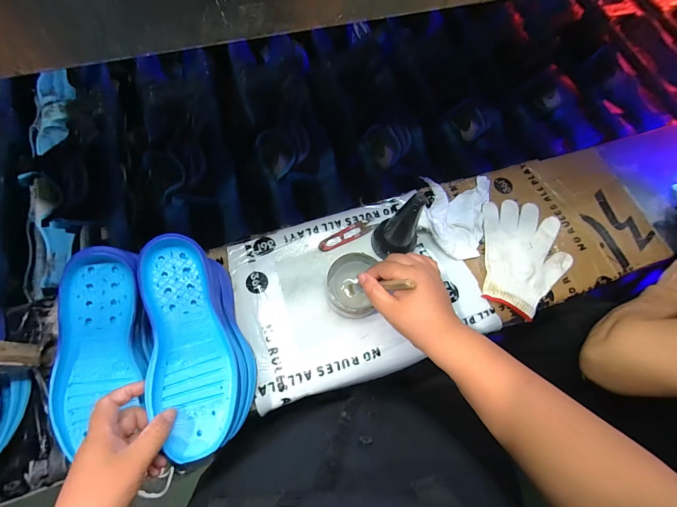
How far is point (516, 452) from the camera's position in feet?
0.940

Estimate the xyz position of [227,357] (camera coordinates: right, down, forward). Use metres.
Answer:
(-0.131, 0.122, 0.372)

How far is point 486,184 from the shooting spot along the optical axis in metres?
0.552

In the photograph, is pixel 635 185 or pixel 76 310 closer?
pixel 76 310

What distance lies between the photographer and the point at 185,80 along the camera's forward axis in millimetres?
689

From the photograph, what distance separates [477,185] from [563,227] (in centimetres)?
16.3

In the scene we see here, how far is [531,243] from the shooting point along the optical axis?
52.4 cm

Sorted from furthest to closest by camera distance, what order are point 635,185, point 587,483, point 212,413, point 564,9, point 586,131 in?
point 564,9, point 586,131, point 635,185, point 212,413, point 587,483

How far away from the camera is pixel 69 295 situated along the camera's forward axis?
0.346m

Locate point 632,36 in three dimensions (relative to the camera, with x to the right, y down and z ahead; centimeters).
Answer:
(84.2, -62.0, 90.6)

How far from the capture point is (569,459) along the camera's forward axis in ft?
0.841

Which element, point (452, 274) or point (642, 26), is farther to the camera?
point (642, 26)

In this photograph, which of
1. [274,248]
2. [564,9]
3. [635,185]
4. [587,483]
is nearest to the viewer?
[587,483]

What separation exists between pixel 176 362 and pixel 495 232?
494mm

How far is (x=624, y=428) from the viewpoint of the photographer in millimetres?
563

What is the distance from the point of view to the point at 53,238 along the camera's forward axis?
1.757 ft

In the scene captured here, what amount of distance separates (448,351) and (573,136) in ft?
2.120

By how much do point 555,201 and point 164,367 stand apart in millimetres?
657

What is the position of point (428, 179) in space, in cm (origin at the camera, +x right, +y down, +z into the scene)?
(15.7, -12.8, 54.9)

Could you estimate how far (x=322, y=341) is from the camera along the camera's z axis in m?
0.447

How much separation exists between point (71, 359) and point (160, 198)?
0.288 meters

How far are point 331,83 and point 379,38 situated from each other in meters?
0.199

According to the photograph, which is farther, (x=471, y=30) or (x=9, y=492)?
(x=471, y=30)
